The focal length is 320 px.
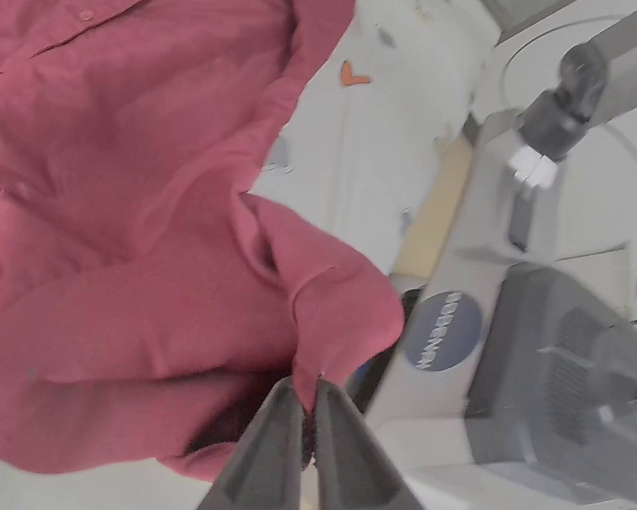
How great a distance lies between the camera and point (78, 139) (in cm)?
16.8

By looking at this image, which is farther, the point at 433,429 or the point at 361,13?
the point at 361,13

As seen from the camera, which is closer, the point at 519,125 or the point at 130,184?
the point at 130,184

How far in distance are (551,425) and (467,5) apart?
84.9 cm

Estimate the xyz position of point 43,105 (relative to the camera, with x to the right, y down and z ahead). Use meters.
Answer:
(-0.176, -0.091, 0.151)

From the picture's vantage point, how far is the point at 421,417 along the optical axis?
0.223m

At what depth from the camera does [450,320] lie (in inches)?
10.41

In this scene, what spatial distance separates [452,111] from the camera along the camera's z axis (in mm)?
459

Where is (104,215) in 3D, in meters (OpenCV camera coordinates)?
(-0.128, -0.021, 0.170)

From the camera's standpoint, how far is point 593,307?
0.227 meters

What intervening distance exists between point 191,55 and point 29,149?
140mm

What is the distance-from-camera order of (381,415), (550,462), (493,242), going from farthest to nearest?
(493,242)
(381,415)
(550,462)

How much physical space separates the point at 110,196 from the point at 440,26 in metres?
0.613

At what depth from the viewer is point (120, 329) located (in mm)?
144

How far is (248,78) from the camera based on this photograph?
246mm

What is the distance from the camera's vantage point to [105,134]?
0.588ft

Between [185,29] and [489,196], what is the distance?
0.365m

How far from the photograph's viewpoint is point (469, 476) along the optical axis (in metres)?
0.194

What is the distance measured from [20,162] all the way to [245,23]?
21.6 cm

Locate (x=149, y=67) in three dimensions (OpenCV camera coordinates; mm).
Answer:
(-125, -136, 195)

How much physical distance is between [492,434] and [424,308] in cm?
12.9

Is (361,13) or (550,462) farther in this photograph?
(361,13)

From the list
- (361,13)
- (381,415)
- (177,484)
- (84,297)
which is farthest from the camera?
(361,13)
